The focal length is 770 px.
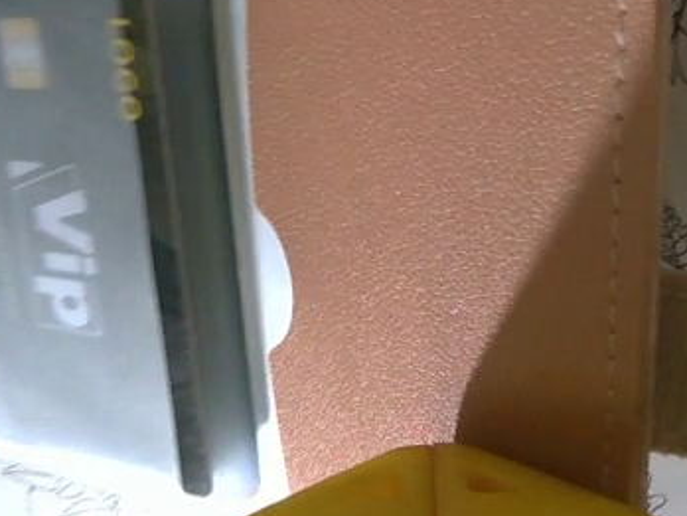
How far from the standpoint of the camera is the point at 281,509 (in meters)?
0.078

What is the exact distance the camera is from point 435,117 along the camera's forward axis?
0.271 ft

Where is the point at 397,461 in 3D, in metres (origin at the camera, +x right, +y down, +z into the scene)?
(0.006, 0.022, 0.087)

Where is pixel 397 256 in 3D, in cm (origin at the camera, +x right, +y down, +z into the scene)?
(0.6, 0.0, 9.0)

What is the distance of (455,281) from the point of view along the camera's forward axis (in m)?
0.086

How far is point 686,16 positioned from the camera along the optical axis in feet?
0.302

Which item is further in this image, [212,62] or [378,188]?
[212,62]

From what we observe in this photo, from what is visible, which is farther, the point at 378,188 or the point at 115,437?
the point at 115,437

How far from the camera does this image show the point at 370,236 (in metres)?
0.092

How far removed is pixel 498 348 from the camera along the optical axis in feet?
0.280

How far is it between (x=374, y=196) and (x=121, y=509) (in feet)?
0.381

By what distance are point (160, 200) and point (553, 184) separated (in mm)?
67

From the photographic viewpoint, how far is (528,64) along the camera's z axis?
0.075 m

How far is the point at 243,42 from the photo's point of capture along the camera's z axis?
9.8cm

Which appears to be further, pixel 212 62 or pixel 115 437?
pixel 115 437

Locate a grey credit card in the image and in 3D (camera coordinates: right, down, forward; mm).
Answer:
[46,254], at (-50, -1, 138)

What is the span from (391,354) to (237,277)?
0.044 metres

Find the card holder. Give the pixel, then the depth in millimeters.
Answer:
(439, 113), 82 millimeters
